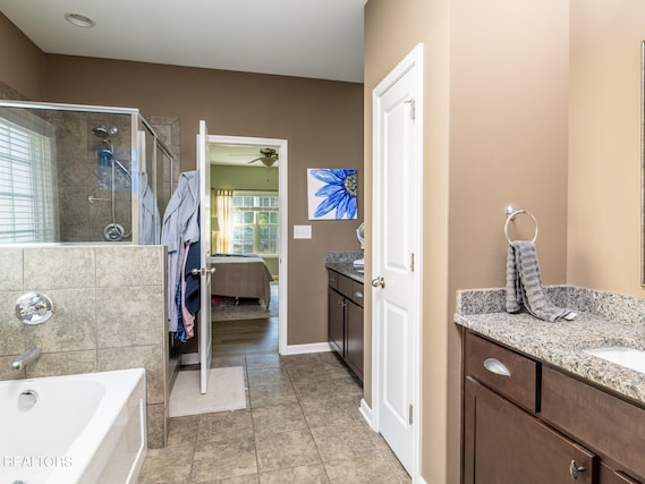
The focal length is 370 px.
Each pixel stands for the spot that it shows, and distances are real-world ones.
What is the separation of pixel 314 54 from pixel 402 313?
240 centimetres

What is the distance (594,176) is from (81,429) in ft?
8.80

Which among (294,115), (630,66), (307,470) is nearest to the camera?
(630,66)

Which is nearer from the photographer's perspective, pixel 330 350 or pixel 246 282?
pixel 330 350

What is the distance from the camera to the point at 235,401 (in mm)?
2725

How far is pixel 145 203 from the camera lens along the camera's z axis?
2681mm

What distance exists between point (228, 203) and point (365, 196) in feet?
21.4

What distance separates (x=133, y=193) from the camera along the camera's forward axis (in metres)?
2.35

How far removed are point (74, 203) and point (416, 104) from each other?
87.2 inches

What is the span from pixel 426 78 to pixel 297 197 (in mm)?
2195

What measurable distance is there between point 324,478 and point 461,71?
6.54 ft

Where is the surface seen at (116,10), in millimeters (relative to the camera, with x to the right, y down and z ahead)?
(-1420, -1595, 2616)

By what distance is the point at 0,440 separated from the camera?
1805 millimetres

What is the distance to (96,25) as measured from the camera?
2.81 m

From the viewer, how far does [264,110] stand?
3634mm

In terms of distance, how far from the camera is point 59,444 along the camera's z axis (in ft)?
6.10

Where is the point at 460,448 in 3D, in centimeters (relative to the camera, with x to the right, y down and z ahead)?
(56, 84, 150)

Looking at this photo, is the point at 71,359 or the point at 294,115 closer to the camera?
the point at 71,359

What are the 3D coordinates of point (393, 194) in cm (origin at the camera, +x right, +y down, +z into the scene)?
(39, -26, 202)

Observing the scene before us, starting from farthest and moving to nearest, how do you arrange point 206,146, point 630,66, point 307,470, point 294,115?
point 294,115 → point 206,146 → point 307,470 → point 630,66

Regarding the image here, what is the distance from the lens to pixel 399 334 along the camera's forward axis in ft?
6.42

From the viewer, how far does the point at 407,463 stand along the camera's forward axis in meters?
1.88
